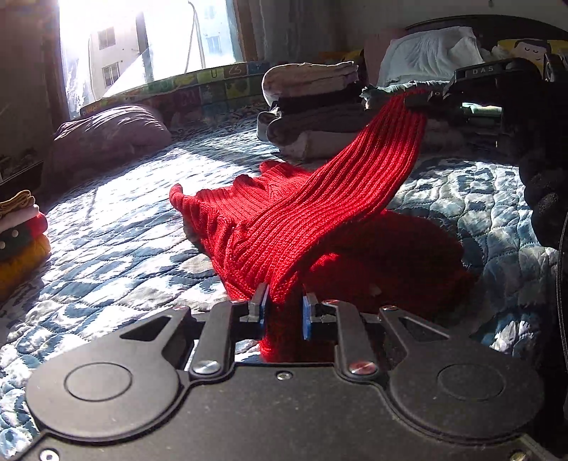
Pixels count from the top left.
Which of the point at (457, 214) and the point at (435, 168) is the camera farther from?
the point at (435, 168)
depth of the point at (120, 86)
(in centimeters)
132.4cm
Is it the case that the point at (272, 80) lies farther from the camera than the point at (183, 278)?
yes
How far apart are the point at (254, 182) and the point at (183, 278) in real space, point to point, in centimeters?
20.6cm
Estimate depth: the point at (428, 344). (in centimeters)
6.5cm
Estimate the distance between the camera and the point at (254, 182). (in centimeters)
40.0cm
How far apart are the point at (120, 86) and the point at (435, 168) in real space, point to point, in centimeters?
185.0cm
